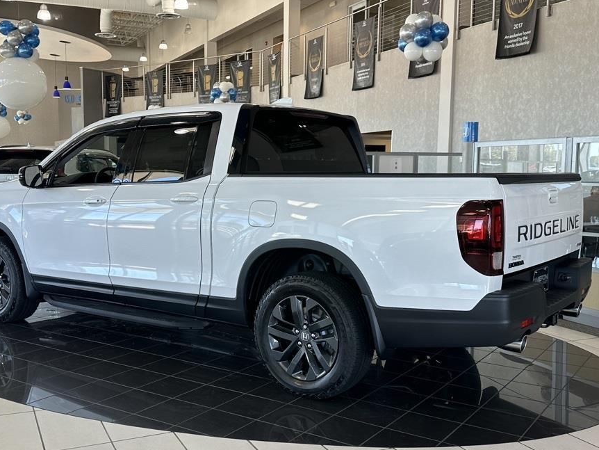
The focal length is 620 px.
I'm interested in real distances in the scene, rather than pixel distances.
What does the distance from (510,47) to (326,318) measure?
7.85m

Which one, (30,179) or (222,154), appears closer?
(222,154)

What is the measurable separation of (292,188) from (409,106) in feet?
31.1

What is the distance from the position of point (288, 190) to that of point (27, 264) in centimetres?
250

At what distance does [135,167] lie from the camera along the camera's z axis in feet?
13.8

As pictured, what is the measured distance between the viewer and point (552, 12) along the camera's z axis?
30.3ft

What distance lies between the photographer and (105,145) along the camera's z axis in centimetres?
478

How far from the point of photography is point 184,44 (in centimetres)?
2446

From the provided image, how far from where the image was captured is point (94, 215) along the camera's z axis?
4.27 metres

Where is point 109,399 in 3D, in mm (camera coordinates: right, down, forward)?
(-1077, 988, 3491)

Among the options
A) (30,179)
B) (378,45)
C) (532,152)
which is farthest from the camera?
(378,45)

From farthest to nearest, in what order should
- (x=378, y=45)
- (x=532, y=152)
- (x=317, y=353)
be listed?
1. (x=378, y=45)
2. (x=532, y=152)
3. (x=317, y=353)

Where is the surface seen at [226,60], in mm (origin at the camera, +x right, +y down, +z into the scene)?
(-2892, -6484, 24548)

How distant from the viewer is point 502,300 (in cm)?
286

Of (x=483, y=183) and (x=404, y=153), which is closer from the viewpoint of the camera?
(x=483, y=183)

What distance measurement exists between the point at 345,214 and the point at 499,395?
1.51 m

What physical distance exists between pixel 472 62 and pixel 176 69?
17369 mm

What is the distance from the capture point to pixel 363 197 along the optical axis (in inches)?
124

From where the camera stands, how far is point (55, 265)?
15.0 ft

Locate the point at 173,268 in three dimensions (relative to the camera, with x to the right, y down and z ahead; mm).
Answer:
(-793, 271, 3893)

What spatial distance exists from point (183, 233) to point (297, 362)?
3.44 ft

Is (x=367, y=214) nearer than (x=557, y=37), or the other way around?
(x=367, y=214)

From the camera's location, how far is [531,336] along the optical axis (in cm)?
506
